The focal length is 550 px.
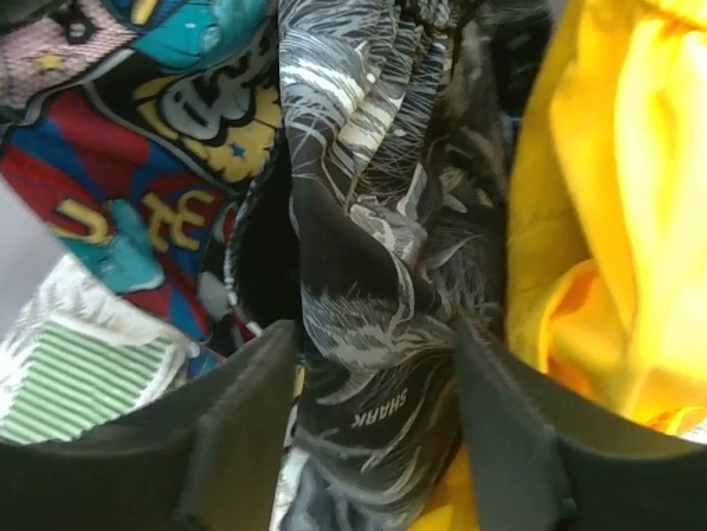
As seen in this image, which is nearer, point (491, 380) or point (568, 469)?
point (568, 469)

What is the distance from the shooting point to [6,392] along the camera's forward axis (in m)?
0.574

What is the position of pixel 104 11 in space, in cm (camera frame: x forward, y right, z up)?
(19.3, -8.7, 8.9)

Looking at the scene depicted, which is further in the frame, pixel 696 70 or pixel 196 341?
pixel 196 341

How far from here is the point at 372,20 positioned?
0.138m

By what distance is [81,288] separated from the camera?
61.9cm

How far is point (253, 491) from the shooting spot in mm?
99

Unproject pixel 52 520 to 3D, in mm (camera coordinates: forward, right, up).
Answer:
(46, -25, -21)

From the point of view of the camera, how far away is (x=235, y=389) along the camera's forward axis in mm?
96

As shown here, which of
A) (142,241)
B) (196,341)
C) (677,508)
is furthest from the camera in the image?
(196,341)

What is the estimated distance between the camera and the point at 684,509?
0.042 meters

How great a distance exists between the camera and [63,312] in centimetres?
59.1

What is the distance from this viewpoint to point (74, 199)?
0.884ft

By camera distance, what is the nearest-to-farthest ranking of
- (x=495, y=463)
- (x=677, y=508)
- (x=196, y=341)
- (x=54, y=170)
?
(x=677, y=508) < (x=495, y=463) < (x=54, y=170) < (x=196, y=341)

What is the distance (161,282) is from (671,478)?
1.036ft

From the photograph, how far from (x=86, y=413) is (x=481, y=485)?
509 millimetres

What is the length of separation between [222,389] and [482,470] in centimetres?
5.4

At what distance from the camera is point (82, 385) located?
54.3 cm

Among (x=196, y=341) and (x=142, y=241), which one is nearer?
(x=142, y=241)

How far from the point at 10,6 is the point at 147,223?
0.149m

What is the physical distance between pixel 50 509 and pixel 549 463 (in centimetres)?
5.3

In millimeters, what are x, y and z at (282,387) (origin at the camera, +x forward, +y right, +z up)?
(123, -16, -27)

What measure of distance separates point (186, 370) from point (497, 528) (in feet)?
1.557
